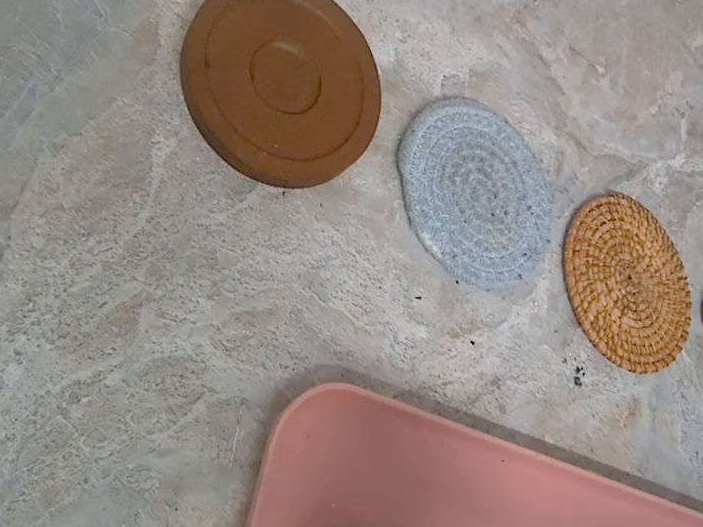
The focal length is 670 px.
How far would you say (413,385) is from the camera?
1.137 feet

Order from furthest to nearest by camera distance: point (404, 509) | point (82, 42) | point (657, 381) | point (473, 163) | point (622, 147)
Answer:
1. point (622, 147)
2. point (657, 381)
3. point (473, 163)
4. point (404, 509)
5. point (82, 42)

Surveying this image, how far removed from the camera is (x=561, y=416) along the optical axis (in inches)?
15.21

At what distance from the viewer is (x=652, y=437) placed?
41.5 centimetres

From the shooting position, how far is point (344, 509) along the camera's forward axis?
0.316 metres

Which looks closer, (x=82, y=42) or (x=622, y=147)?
(x=82, y=42)

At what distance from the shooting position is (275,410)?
0.311 metres

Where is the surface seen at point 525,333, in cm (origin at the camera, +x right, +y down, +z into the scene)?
(9.8, 3.5, 38.6)

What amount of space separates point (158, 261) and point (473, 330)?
0.170 m

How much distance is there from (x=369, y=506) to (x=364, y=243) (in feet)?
0.379

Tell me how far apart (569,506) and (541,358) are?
7.1 cm

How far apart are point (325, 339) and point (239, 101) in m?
0.116

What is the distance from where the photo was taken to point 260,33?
0.336 metres

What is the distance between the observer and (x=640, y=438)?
0.411m

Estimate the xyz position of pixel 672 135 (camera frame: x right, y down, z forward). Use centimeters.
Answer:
(23.6, -9.0, 48.9)

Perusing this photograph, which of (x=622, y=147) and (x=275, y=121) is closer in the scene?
(x=275, y=121)

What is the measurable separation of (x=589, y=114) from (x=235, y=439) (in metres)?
0.309

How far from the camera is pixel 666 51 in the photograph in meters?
0.507

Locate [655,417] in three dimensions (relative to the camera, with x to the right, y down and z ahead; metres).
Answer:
(0.182, 0.084, 0.419)

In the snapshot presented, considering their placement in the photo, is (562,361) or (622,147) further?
(622,147)

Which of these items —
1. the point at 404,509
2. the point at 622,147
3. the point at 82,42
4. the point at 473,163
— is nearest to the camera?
the point at 82,42

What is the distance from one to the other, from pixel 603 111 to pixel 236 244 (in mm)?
285

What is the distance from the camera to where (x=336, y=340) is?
13.06 inches
